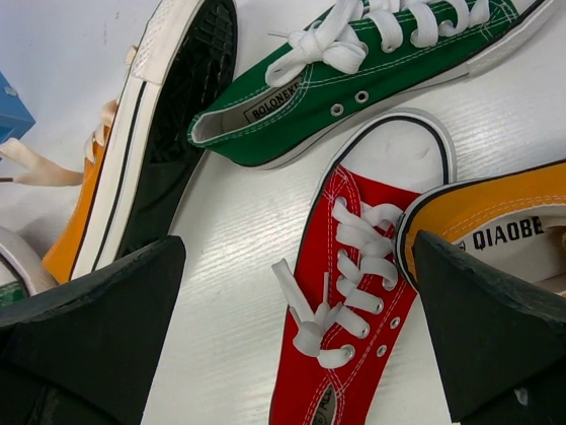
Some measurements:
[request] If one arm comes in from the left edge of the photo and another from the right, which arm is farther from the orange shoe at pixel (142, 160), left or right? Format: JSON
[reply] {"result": "right"}
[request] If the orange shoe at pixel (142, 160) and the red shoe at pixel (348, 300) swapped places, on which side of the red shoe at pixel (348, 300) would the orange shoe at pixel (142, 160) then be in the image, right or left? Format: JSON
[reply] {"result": "right"}
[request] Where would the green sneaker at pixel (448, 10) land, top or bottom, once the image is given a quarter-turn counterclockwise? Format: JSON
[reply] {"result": "top"}
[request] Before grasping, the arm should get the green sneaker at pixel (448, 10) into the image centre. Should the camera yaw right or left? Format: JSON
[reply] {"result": "right"}
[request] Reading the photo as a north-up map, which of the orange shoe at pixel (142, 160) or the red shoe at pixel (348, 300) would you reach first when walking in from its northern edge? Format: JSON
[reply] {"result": "the orange shoe"}
